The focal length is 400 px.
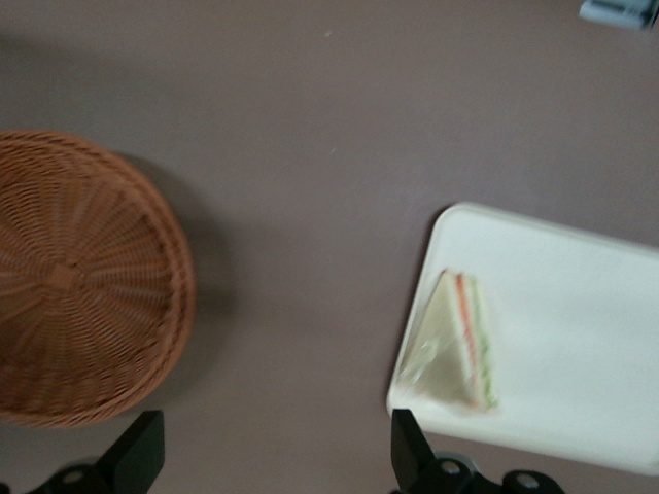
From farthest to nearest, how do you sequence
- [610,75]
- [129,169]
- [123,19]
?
[610,75]
[123,19]
[129,169]

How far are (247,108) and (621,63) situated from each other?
1.362 feet

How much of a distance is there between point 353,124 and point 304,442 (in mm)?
369

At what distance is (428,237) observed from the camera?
45.1cm

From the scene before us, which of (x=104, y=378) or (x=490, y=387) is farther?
(x=490, y=387)

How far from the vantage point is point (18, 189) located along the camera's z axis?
0.40 m

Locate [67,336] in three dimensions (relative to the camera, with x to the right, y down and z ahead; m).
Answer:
(-0.285, 0.090, 0.426)

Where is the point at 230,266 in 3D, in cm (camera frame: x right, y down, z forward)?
(-11.4, 1.5, 44.4)

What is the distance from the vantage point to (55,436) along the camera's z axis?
0.45m

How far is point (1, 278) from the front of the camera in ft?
1.36

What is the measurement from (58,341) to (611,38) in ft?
2.25

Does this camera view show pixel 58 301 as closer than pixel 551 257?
Yes

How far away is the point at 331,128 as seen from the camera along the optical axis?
434 mm

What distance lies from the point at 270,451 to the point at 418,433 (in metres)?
0.40

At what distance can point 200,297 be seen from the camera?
1.464 ft

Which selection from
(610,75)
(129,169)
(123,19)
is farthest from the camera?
(610,75)

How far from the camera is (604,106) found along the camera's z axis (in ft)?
1.46

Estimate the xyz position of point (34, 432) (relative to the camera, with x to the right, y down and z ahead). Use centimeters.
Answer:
(-33.8, 20.5, 45.1)

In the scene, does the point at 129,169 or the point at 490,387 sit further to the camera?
the point at 490,387

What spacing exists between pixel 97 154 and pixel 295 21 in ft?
0.80

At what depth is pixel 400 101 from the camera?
43.5cm

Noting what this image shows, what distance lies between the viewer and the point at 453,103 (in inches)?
17.23

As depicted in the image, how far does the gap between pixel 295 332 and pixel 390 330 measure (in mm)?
110
